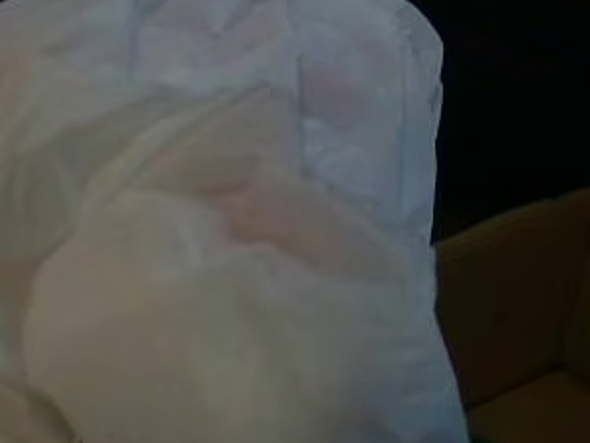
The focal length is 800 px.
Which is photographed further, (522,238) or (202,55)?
(522,238)

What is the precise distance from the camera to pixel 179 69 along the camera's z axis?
97 mm

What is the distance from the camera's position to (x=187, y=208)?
0.08 meters

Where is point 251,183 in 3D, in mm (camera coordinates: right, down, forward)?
(-5, -4, 83)

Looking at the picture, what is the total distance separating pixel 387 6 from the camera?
4.76 inches

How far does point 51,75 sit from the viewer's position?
92 millimetres

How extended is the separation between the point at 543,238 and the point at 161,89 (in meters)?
0.48

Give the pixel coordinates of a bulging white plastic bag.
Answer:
[189,300]

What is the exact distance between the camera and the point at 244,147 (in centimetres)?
8.6

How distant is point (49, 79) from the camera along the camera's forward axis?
9.2 centimetres

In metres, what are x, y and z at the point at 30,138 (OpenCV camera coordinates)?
(-0.030, -0.009, 0.087)

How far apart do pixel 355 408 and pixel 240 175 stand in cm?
2.6

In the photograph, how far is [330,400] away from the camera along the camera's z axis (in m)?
0.07

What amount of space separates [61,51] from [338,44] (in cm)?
3.7

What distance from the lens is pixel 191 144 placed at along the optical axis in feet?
0.28

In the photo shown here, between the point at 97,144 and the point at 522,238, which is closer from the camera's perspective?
the point at 97,144
